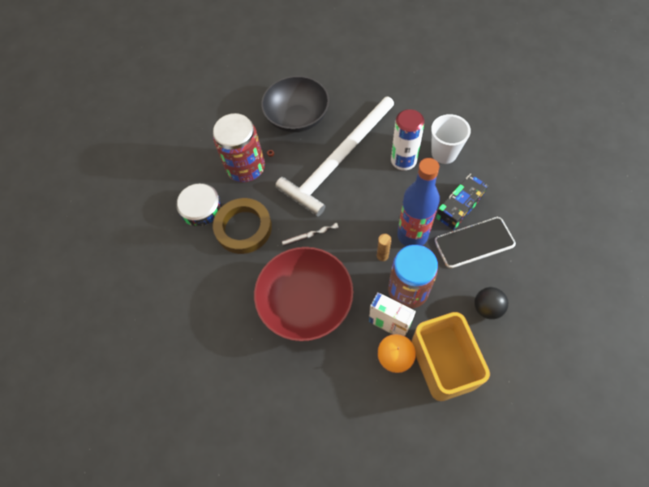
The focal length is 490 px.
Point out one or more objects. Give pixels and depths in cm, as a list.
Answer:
- jar [238,148]: 93.4 cm
- can [406,139]: 93.3 cm
- bin [449,356]: 85.4 cm
- box [390,315]: 80.0 cm

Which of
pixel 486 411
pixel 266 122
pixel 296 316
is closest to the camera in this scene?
pixel 486 411

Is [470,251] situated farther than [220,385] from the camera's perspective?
Yes

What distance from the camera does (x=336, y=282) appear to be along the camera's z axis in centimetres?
90.7

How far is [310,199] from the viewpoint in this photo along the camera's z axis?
981 millimetres

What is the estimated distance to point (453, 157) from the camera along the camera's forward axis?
3.315 feet

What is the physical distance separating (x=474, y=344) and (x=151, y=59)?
3.275 ft

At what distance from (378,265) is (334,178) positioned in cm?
21.7

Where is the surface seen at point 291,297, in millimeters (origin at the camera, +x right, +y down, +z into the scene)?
(-61, 100, 916)

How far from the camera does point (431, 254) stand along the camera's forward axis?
80.8 centimetres

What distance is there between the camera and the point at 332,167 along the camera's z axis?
1.020 meters

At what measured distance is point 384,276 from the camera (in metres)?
0.929

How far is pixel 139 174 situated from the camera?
106.1 cm

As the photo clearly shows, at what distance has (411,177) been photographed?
1022mm

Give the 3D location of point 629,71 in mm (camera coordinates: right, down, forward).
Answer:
(691, -389, 1115)

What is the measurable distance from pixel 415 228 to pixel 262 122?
45.1 cm

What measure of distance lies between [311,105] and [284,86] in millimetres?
73

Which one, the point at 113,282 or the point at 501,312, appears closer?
the point at 501,312
